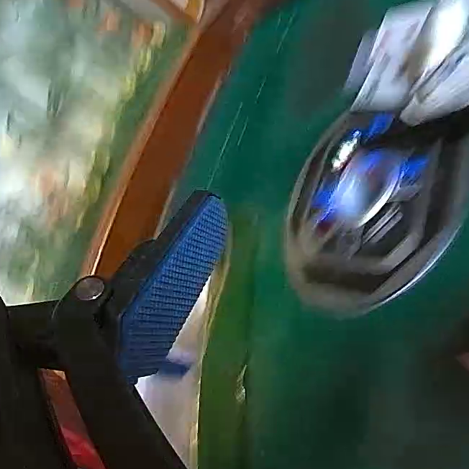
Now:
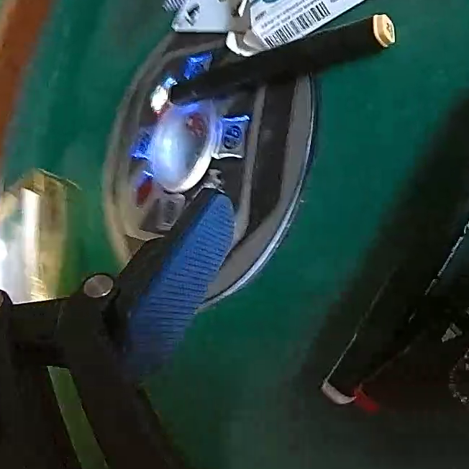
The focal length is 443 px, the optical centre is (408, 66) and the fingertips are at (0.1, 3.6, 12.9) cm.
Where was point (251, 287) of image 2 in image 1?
[416, 288]
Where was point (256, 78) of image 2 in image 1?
[432, 135]
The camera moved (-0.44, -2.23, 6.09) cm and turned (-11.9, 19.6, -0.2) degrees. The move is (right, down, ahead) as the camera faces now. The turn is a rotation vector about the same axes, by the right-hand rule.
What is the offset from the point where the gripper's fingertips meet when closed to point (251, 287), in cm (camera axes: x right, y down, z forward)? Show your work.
In image 1: (416, 288)
Lens distortion: significant, but it mostly cancels in the depth
With the camera's turn undone = (416, 288) rotated by (11.9, -19.6, 0.2) degrees = (264, 190)
Disparity in y = 190 − 287 = -97 px
Pixels from centre = 190 − 66 = 124 px
Depth = (focal length × move down − pixels from centre × move ahead) ÷ disparity = (443 × (-2.23) − 124 × 6.09) ÷ (-97) = (-987.89 − 755.16) ÷ (-97) = -1743.05 ÷ (-97) = 18.0 cm
Right of the camera ≈ -7.3 cm
Down from the camera ≈ 10.4 cm
Offset = (right, down, depth) − fingertips = (-7.3, 10.4, 18.0) − (0.1, 3.6, 12.9) = (-7.4, 6.8, 5.1) cm
Between the fingers? no
